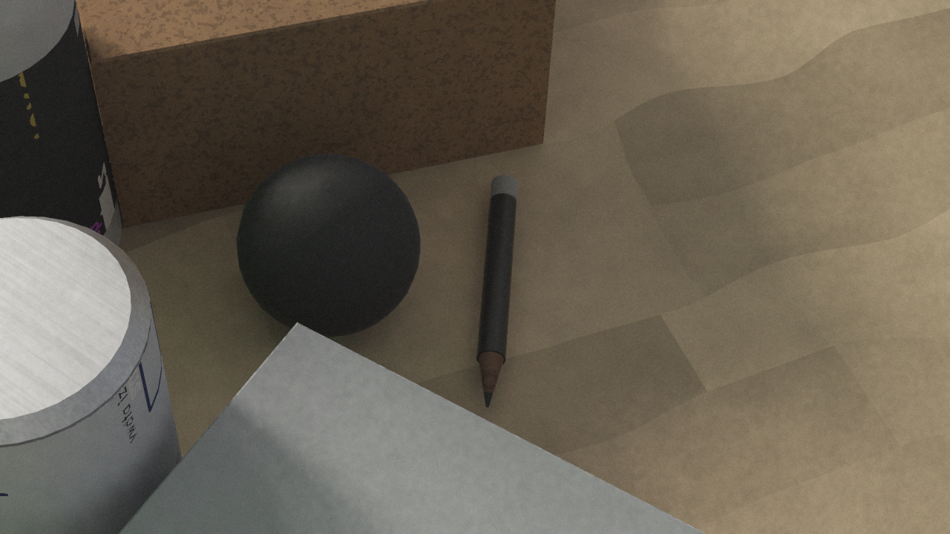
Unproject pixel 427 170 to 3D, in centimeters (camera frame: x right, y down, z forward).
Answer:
(-1.7, -3.3, 57.7)

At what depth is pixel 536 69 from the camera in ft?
1.822

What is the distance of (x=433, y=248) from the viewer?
555 millimetres

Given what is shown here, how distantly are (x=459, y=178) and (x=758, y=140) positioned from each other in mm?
107

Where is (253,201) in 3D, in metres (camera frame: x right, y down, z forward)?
(-0.067, -0.020, 0.506)

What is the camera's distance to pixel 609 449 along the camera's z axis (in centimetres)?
50.8

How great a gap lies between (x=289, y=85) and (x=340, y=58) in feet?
0.061

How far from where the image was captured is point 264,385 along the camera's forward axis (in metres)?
0.411

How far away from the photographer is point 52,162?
492 millimetres

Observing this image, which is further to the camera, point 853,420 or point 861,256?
point 861,256

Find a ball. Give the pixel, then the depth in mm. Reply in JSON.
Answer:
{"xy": [329, 244], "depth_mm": 490}

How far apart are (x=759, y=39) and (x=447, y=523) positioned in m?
0.298

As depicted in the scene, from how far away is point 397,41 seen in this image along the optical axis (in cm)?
52.7

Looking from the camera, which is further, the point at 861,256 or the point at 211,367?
the point at 861,256

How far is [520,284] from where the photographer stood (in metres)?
0.547

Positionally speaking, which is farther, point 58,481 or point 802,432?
point 802,432

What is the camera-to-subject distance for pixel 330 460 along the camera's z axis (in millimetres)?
398

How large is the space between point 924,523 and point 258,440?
210 millimetres
